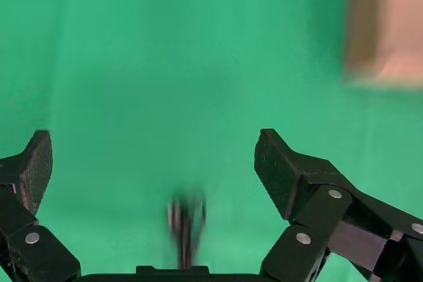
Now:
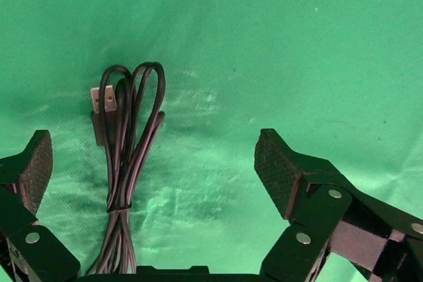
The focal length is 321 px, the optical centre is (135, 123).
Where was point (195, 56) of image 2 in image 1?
[219, 177]
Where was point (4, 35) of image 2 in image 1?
[121, 176]
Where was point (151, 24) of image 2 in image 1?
[194, 163]
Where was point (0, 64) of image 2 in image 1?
[119, 190]
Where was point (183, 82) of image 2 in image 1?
[214, 192]
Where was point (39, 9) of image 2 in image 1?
[138, 162]
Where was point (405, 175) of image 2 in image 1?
hidden
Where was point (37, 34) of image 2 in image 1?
[138, 174]
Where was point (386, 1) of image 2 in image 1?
[317, 139]
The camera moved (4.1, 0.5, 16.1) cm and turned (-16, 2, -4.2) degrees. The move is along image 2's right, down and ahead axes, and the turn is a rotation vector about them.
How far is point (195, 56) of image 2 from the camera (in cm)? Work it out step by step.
Match in image 1: (219, 177)
Lens distortion: small
Corrected for the turn = (219, 177) rotated by (16, -2, 4.2) degrees = (205, 92)
Shift in y = 92 - 56 = 36 px
Pixels from centre = 92 - 123 = -31 px
Depth = (focal length * move down - pixels from centre * move ahead) / shift = (321 * 0.5 - (-31) * 16.1) / 36 = (160.5 - (-499.1)) / 36 = 659.6 / 36 = 18.3 cm
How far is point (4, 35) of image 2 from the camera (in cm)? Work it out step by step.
Match in image 1: (121, 176)
Lens distortion: small
Corrected for the turn = (121, 176) rotated by (16, -2, 4.2) degrees = (109, 84)
Shift in x = 109 - 4 = 105 px
Pixels from centre = 109 - 135 = -26 px
Depth = (focal length * move right - pixels from centre * move ahead) / shift = (321 * 4.1 - (-26) * 16.1) / 105 = (1316.1 - (-418.6)) / 105 = 1734.7 / 105 = 16.5 cm
